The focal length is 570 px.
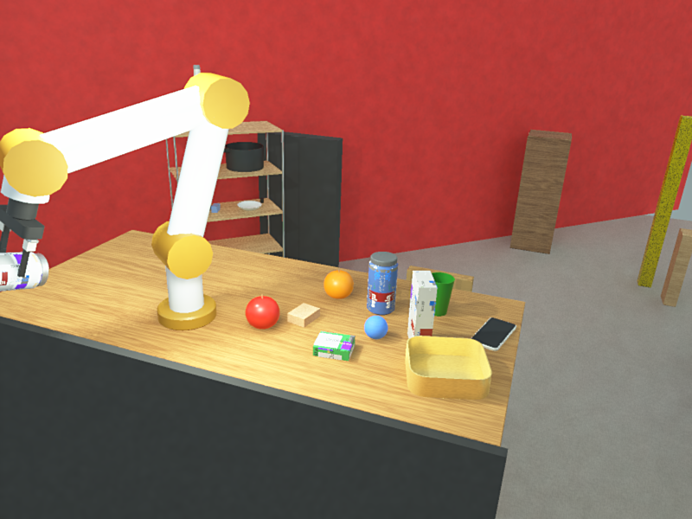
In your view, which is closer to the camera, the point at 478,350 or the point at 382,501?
the point at 382,501

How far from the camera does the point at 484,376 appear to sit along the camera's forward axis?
1.24 m

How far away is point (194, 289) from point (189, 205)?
0.21 metres

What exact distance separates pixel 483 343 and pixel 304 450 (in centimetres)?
57.3

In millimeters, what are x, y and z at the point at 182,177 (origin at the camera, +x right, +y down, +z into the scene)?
(-375, -187, 1307)

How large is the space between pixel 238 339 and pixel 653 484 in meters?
1.82

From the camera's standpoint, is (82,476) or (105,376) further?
(82,476)

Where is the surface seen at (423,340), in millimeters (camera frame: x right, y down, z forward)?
(178, 186, 1310)

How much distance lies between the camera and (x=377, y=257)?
1.45m

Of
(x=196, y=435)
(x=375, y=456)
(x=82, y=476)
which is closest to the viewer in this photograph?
(x=375, y=456)

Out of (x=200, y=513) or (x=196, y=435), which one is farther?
(x=200, y=513)

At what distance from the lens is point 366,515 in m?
0.98

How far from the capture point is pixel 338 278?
60.19 inches

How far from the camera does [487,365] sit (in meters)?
1.22

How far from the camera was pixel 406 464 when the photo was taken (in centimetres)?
90.7

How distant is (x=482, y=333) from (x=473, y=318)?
0.09 metres

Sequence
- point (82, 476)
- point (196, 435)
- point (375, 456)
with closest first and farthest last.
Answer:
point (375, 456) → point (196, 435) → point (82, 476)

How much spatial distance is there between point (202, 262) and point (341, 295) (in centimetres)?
38.5

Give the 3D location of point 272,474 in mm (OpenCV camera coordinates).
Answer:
(-132, 385, 1022)

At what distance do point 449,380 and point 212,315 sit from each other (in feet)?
2.01

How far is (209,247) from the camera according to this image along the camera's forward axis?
53.18 inches

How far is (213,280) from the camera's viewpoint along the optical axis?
5.404ft

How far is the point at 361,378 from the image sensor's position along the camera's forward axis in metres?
1.23
